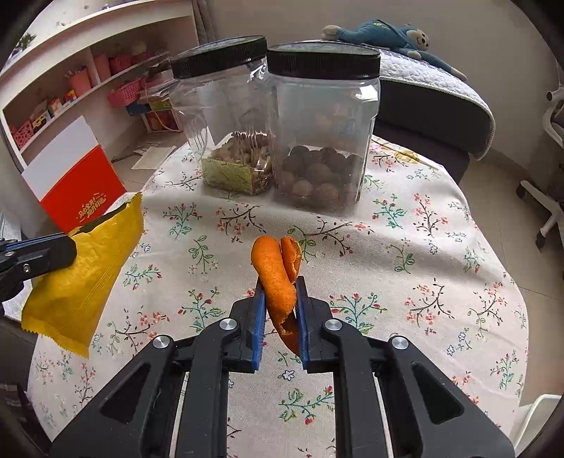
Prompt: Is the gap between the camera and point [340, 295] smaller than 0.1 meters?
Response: no

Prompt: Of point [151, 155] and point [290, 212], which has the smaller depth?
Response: point [290, 212]

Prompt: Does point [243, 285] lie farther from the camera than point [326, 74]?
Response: yes

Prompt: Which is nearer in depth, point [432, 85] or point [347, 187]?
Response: point [347, 187]

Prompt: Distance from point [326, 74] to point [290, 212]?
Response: 0.127 meters

